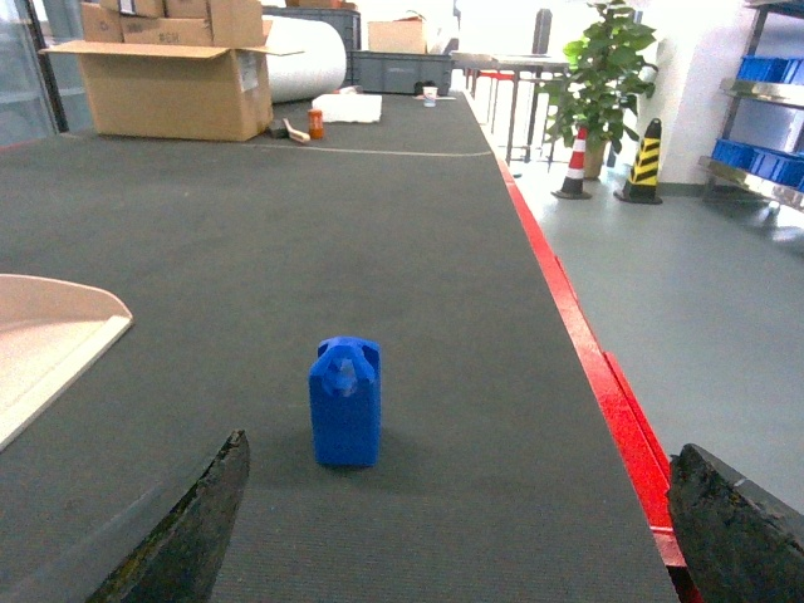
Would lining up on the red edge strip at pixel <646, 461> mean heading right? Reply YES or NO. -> YES
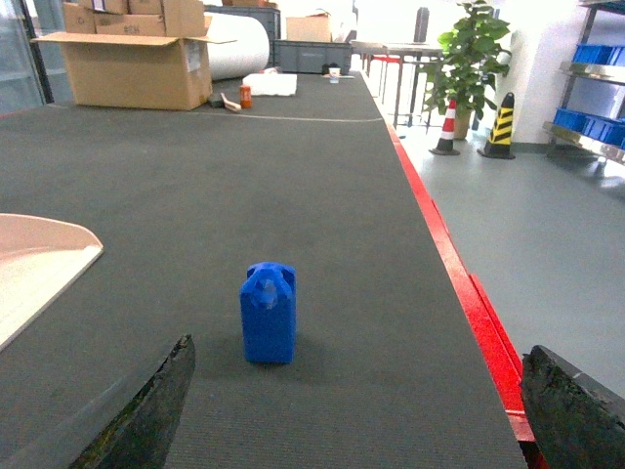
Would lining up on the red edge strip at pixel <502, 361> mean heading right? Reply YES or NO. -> YES
